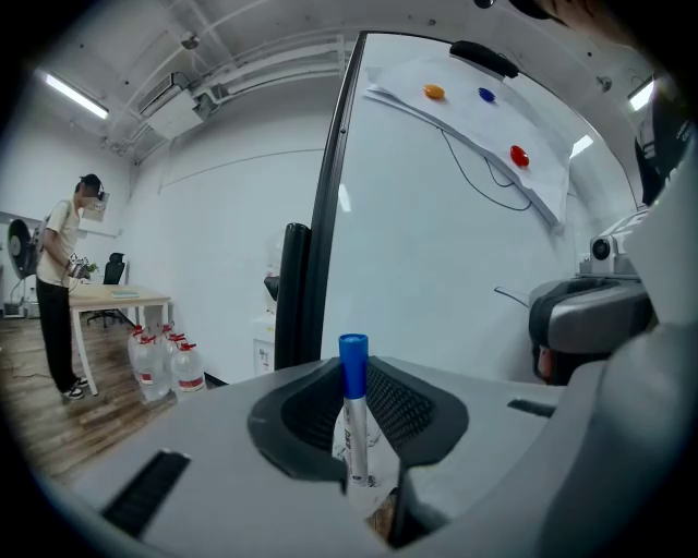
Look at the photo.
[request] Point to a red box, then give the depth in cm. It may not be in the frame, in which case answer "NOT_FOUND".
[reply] NOT_FOUND
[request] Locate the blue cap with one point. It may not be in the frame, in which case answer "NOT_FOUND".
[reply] x=353, y=368
